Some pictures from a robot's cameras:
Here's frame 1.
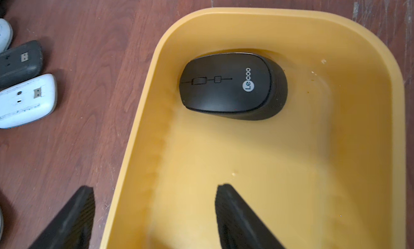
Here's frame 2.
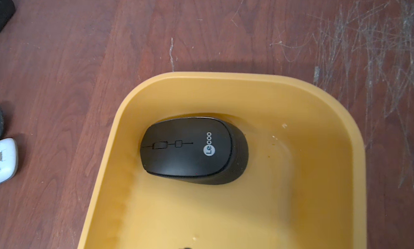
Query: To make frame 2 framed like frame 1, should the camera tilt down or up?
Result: Down.
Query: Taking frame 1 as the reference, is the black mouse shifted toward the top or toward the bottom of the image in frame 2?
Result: Toward the bottom.
